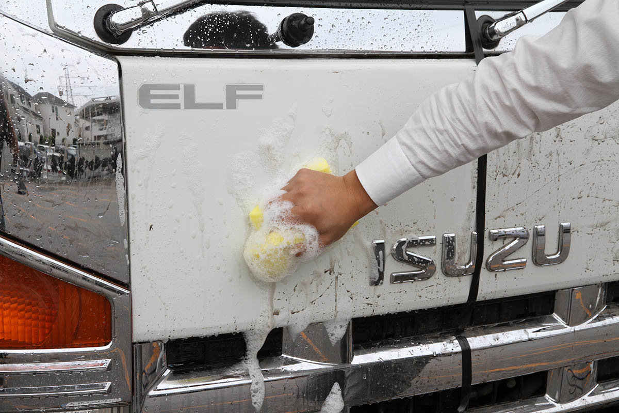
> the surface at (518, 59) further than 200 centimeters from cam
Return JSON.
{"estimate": false}
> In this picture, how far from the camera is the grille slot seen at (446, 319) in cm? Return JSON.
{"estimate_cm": 112}
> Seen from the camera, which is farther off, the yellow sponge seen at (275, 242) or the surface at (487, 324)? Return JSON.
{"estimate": "surface at (487, 324)"}
